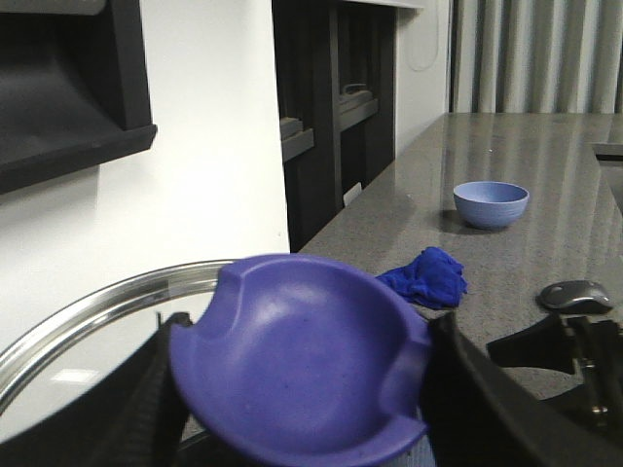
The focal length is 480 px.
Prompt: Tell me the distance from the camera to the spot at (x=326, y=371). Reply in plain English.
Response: Its depth is about 0.111 m.

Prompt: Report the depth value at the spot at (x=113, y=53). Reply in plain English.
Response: Somewhere near 0.397 m.

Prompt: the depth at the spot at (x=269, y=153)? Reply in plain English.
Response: Somewhere near 0.806 m.

